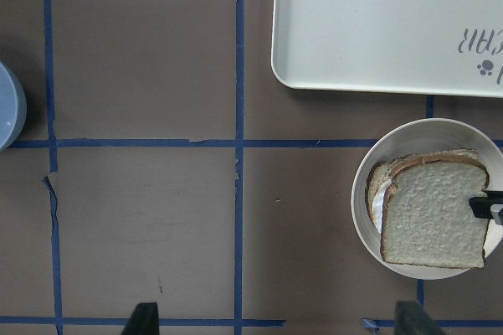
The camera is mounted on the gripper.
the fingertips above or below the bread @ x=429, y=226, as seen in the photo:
below
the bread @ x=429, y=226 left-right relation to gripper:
right
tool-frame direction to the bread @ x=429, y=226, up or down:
down
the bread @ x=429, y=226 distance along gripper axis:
27.8cm
